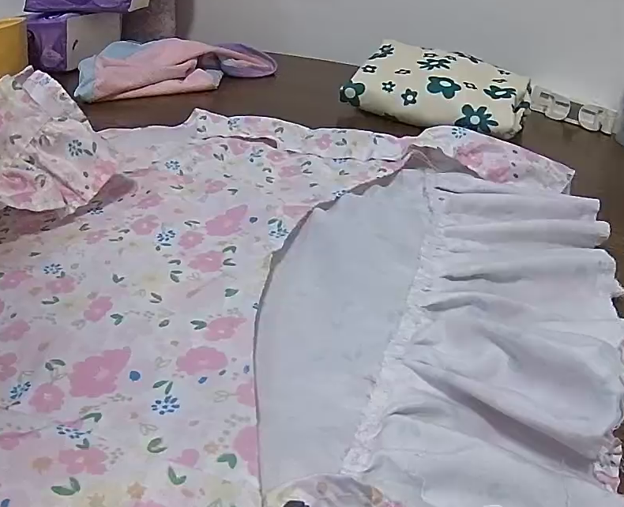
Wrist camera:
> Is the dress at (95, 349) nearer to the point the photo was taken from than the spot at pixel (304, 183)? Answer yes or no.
yes
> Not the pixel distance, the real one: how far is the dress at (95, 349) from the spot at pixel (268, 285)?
about 8.1 centimetres
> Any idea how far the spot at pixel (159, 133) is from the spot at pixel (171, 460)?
about 30.3 centimetres
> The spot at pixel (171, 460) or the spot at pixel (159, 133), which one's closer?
the spot at pixel (171, 460)
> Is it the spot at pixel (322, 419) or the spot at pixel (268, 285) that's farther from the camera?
the spot at pixel (268, 285)
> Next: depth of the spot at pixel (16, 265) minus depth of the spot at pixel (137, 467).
about 10.1 centimetres
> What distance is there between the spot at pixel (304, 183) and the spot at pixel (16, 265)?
about 17.0 centimetres
